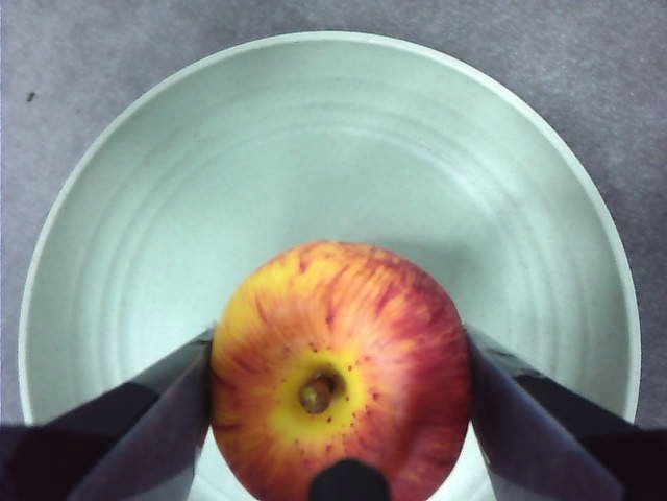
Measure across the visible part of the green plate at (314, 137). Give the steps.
Physical size: about 18.9 cm
Edge pixels: (44, 227), (614, 226)
Size in the image = sqrt((614 - 44)^2 + (227 - 226)^2) = 570 px
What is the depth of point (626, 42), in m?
0.17
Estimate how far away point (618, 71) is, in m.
0.17
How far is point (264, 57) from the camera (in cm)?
16.8
